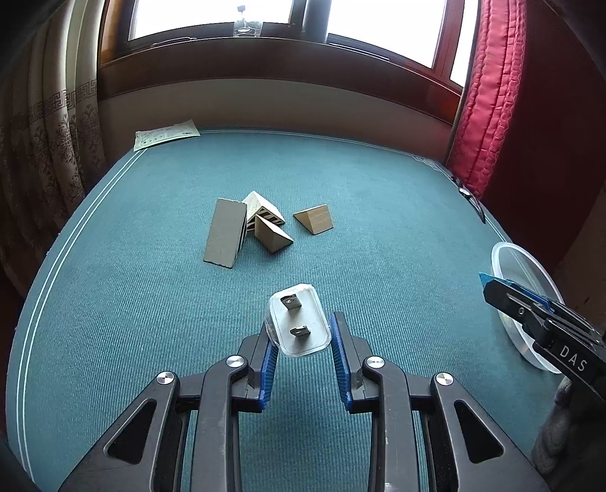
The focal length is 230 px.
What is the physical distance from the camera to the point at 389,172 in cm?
41.0

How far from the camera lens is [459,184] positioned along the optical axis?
452 mm

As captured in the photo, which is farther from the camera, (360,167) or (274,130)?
(274,130)

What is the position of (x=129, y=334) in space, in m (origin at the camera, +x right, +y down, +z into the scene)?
(-0.135, 0.061, 0.137)

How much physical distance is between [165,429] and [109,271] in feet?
0.650

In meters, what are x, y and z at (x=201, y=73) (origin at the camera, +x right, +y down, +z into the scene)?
(-0.242, -0.434, 0.386)

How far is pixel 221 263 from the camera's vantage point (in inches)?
7.85

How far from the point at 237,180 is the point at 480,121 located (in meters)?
0.588

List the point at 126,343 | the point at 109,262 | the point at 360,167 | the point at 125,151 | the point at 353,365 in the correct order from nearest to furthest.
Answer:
the point at 353,365 → the point at 126,343 → the point at 109,262 → the point at 360,167 → the point at 125,151

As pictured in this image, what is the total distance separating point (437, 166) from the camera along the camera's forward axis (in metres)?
0.529

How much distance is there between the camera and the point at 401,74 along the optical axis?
1.426 ft

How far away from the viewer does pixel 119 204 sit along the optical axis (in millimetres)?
234

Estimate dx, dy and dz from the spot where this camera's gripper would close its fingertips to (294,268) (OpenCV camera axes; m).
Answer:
(-0.008, -0.023, 0.082)

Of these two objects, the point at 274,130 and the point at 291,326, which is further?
the point at 274,130

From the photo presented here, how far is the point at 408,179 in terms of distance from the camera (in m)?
0.408

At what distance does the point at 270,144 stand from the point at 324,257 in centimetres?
29.0

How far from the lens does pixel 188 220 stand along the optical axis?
0.765ft

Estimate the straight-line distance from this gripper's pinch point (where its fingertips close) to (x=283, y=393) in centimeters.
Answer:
5.9

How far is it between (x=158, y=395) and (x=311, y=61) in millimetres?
621

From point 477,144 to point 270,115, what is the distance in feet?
1.730

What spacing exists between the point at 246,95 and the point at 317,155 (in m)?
0.260

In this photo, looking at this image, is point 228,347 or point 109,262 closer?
point 228,347

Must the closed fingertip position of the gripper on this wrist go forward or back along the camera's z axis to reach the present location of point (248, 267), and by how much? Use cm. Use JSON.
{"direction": "forward", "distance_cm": 7.4}

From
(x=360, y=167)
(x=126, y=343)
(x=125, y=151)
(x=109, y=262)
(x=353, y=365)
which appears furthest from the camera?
(x=125, y=151)

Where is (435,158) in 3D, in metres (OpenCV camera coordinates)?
(0.417, -0.308, 0.601)

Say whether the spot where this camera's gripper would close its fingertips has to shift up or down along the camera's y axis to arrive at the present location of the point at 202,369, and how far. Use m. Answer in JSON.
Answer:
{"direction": "down", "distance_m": 0.044}

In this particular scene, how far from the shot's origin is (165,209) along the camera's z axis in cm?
23.9
